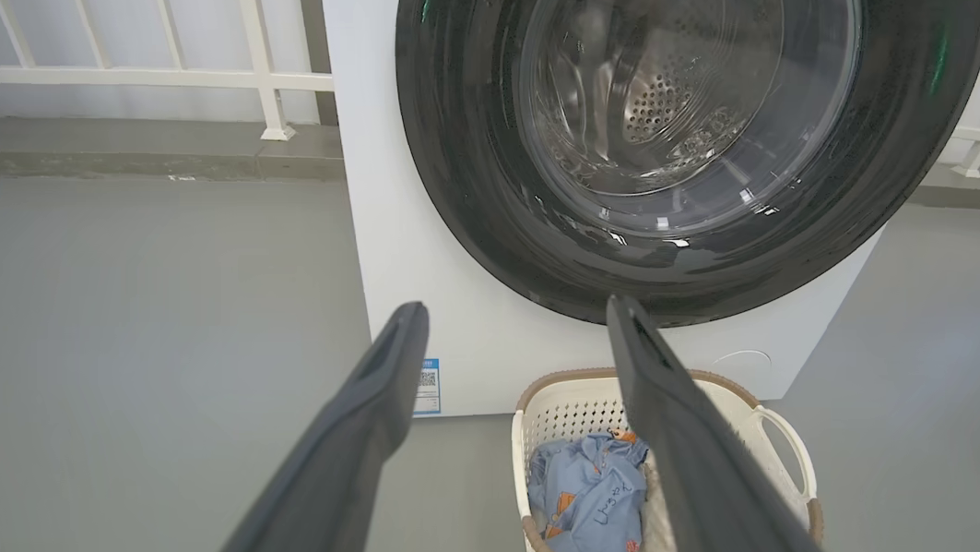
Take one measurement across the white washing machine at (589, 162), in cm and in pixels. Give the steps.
Actual size: about 52.2 cm
Endpoints: (346, 162), (931, 162)
Apparent size = 931 - 346 = 585 px
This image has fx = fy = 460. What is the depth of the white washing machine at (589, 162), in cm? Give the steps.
Distance from the camera = focal length * actual size / apparent size = 460 * 52.2 / 585 = 41.0 cm
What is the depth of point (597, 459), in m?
0.498
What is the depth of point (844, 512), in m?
0.547
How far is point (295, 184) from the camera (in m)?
1.180
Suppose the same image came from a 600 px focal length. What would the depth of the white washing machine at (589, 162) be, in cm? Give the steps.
Distance from the camera = focal length * actual size / apparent size = 600 * 52.2 / 585 = 53.5 cm
